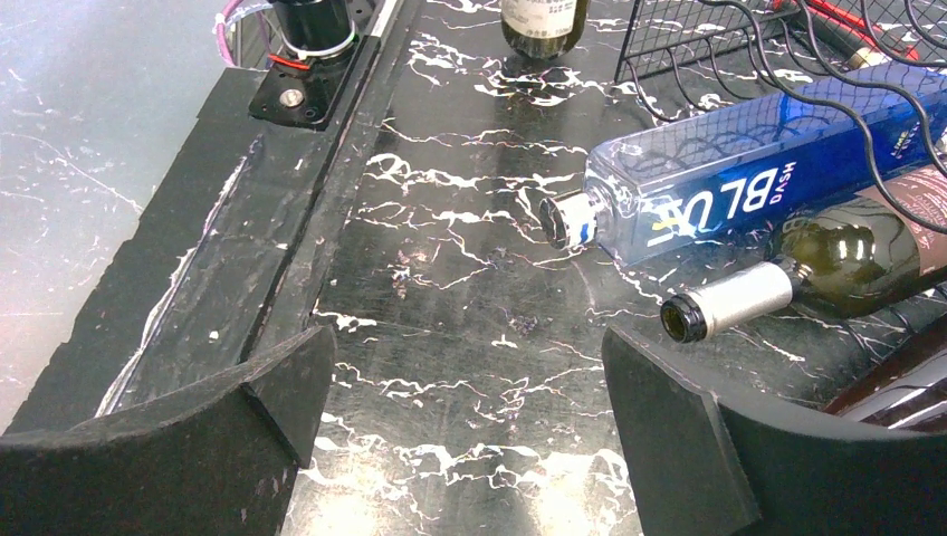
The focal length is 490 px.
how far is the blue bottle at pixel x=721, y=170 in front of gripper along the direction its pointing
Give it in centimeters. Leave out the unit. 14.3
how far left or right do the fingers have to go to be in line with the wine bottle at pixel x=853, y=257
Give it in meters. 0.220 to the right
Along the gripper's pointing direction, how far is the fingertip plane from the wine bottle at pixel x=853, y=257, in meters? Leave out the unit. 0.099
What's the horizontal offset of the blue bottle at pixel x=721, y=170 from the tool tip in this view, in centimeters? 14.8 to the right
